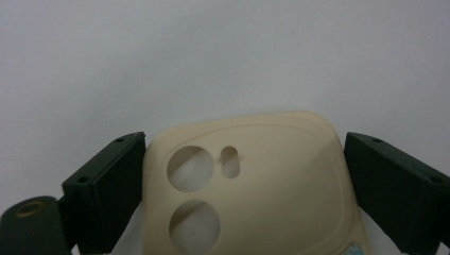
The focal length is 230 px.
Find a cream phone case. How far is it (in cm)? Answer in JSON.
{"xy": [248, 193], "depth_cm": 8.2}
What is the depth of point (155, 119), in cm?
11.3
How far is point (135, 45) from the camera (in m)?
0.128
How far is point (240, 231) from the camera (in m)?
0.079
